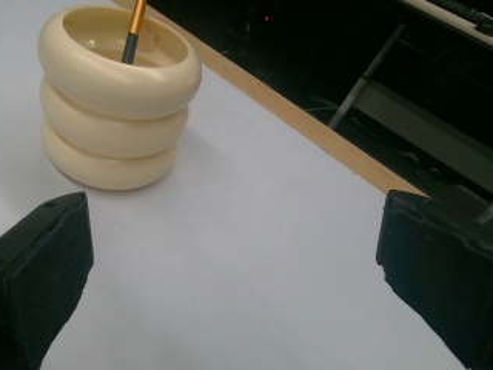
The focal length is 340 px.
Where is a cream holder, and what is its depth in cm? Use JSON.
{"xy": [114, 104], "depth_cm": 19.2}
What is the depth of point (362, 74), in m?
1.54
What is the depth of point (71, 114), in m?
0.20
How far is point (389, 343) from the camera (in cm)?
23.7
